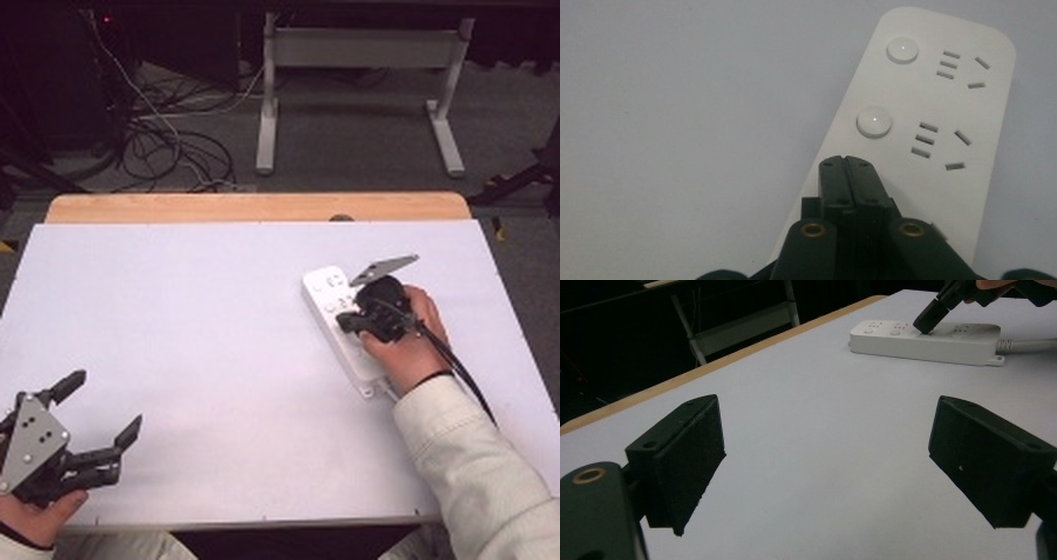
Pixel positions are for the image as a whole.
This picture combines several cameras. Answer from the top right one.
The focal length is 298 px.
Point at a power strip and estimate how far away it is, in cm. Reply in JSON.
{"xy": [937, 101], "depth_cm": 12.8}
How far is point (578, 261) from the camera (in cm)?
13.7
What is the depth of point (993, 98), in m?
0.127
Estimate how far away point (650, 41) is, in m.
0.190
